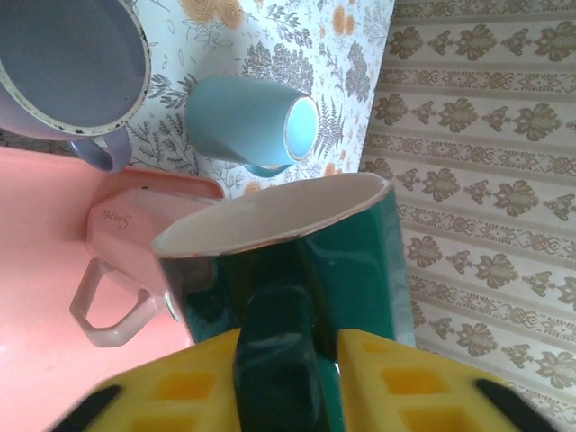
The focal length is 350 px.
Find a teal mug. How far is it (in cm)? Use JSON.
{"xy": [255, 123], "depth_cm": 28.6}
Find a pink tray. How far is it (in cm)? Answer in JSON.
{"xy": [50, 364], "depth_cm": 26.4}
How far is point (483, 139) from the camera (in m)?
0.67
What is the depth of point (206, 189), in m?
0.36
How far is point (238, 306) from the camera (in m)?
0.10
